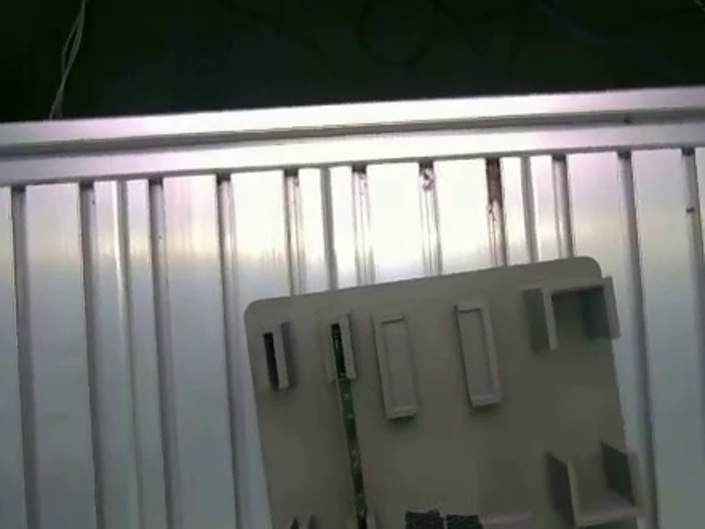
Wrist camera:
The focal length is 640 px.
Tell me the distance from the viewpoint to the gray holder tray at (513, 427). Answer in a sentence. The gray holder tray at (513, 427) sits 35.1cm from the camera.
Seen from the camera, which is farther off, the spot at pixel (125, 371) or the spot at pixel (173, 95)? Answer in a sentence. Comparing the spot at pixel (125, 371) with the spot at pixel (173, 95), the object at greater depth is the spot at pixel (173, 95).
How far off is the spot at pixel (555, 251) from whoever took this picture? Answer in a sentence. The spot at pixel (555, 251) has a depth from the camera of 36.7cm.
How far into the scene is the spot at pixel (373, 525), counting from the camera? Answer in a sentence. The spot at pixel (373, 525) sits 33.0cm from the camera.
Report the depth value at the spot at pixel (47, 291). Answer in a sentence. As far as I can tell, the spot at pixel (47, 291) is 37.8cm from the camera.
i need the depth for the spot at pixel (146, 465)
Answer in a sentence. As far as I can tell, the spot at pixel (146, 465) is 36.7cm from the camera.
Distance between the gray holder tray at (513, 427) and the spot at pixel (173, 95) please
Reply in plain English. Straight-line distance, the gray holder tray at (513, 427) to the spot at pixel (173, 95): 104.1cm.
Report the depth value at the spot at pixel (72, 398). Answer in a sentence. In camera coordinates, the spot at pixel (72, 398) has a depth of 37.2cm.
